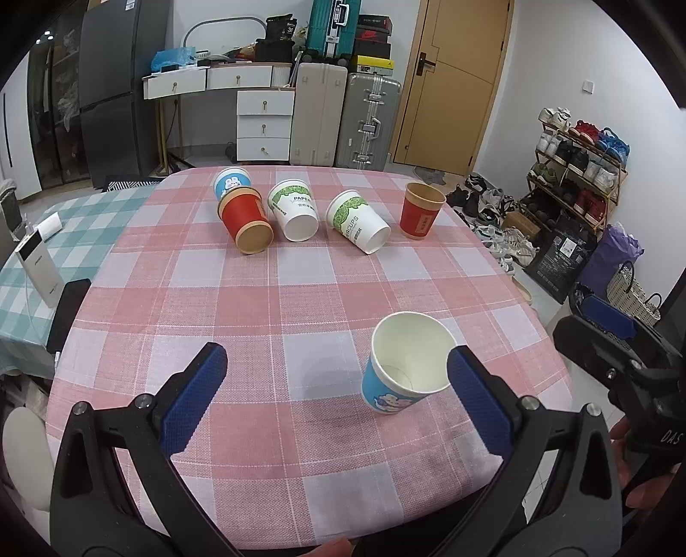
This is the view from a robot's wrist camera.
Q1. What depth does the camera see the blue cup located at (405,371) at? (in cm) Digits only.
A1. 24.0

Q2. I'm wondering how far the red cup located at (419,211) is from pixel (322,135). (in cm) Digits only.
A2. 137.3

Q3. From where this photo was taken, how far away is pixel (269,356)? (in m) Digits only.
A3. 0.253

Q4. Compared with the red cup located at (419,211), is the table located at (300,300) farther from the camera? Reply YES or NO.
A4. NO

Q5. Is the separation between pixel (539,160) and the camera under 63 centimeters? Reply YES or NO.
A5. NO

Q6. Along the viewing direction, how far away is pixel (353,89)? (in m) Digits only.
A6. 1.333

